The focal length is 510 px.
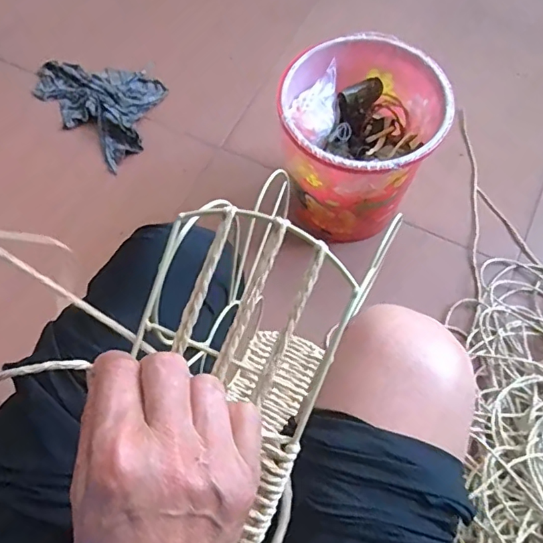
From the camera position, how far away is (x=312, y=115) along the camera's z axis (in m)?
0.774

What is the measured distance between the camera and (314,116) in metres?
0.771

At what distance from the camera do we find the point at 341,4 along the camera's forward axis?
1.145m

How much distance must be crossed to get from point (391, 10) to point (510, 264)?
640 millimetres

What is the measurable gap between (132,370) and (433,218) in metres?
0.759

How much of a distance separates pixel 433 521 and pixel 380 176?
1.571ft

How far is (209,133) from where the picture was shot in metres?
1.013

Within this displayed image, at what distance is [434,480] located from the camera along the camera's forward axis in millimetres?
337

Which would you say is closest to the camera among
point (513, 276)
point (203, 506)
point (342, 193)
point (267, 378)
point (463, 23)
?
point (203, 506)

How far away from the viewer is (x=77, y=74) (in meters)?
1.079

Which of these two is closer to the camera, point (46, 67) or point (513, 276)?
point (513, 276)

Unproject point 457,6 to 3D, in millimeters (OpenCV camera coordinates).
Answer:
(413, -589, 1129)

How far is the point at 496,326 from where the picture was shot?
0.825 metres

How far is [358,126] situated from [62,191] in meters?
0.570

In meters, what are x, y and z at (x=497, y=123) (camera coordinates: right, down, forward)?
(0.454, -0.297, 1.021)

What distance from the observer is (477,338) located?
2.677ft

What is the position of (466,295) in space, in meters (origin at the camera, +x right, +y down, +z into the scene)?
(0.329, 0.040, 0.858)

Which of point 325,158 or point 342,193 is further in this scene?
point 342,193

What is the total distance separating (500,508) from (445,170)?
1.921 ft

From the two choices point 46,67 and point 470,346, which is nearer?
point 470,346

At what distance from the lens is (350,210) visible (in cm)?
80.0

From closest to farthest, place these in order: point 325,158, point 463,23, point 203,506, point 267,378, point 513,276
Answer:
point 203,506 → point 267,378 → point 325,158 → point 513,276 → point 463,23

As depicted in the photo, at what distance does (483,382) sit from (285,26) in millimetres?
848
